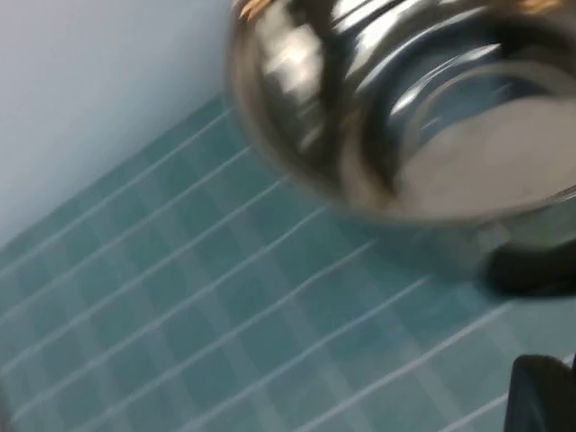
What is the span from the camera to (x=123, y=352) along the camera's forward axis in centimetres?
50.2

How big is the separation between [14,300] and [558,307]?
16.83 inches

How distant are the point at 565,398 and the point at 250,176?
44.9 centimetres

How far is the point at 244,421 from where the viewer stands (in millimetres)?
435

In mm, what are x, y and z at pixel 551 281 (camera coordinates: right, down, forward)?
(98, 25, 253)

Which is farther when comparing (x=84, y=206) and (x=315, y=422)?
(x=84, y=206)

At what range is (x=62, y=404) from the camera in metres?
0.502

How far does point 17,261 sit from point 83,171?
0.109 m

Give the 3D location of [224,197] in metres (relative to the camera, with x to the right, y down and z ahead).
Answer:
(-0.050, -0.015, 0.533)

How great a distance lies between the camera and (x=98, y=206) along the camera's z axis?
58.6 cm

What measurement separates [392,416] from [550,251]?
17.9 cm

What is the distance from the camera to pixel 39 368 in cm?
52.8

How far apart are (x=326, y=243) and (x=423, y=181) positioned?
7.9cm

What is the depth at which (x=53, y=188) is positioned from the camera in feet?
1.834

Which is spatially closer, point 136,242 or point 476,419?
point 476,419

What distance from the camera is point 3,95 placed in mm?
474

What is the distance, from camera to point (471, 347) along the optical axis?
398 millimetres

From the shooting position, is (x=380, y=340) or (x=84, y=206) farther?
(x=84, y=206)

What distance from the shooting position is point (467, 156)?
0.460 metres

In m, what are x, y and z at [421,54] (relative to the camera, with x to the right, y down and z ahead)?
(0.092, -0.112, 0.474)

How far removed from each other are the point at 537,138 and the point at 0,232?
428 millimetres
